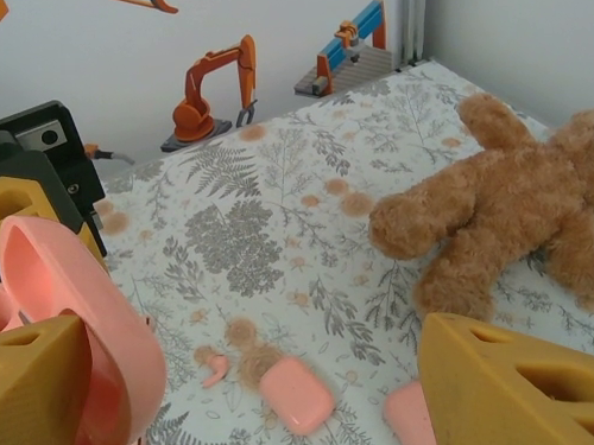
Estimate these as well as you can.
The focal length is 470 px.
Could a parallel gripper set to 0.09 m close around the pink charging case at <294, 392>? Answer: yes
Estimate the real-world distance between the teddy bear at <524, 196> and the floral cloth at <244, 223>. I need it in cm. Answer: Around 29.5 cm.
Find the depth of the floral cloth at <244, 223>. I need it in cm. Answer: Somewhere near 56.2 cm.
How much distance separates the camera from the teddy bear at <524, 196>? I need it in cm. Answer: It's about 41.9 cm away.
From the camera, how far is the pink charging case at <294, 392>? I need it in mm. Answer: About 375 mm.
